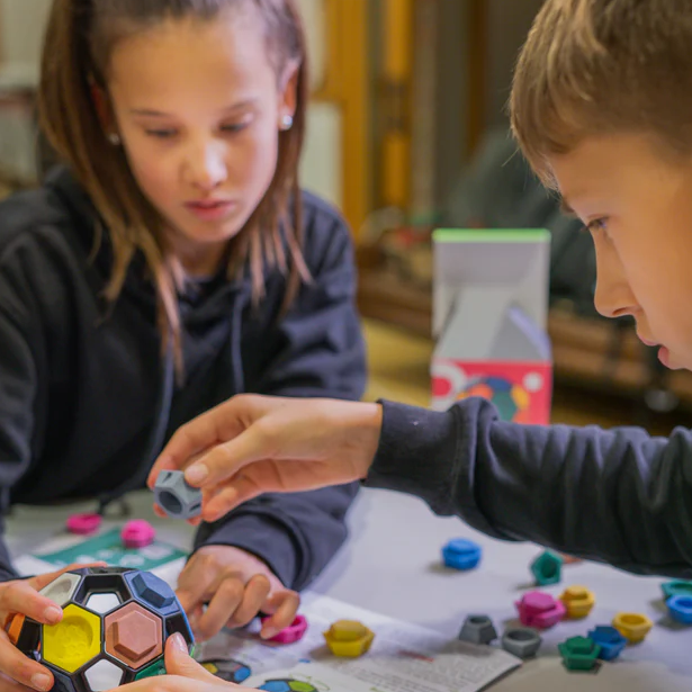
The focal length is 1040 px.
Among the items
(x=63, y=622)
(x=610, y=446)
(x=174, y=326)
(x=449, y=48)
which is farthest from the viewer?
(x=449, y=48)

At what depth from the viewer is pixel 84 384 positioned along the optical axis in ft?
3.25

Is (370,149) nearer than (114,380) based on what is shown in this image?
No

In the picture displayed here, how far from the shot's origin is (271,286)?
109 centimetres

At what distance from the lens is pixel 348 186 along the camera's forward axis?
484cm

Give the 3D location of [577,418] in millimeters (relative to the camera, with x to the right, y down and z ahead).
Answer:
(615, 191, 2761)

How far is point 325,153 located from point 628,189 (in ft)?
14.1

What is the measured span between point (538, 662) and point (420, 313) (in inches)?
99.5

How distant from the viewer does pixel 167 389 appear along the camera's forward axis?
1.01m

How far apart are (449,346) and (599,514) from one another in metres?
0.32

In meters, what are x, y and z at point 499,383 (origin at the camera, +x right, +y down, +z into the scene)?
(0.15, 0.04, 1.03)

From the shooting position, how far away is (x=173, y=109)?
905mm

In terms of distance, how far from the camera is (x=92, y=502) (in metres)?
1.04

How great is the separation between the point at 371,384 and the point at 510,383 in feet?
7.06

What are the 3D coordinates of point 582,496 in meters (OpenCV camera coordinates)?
(0.18, 0.11, 0.78)

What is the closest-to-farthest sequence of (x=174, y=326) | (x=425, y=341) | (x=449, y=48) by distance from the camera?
(x=174, y=326), (x=425, y=341), (x=449, y=48)

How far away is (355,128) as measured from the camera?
4.75 meters

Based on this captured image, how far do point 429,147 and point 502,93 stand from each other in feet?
13.4

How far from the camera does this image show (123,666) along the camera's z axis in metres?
0.62

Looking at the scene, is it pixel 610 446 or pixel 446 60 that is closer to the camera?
pixel 610 446

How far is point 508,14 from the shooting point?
13.3ft

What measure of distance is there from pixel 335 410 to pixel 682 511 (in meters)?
0.26
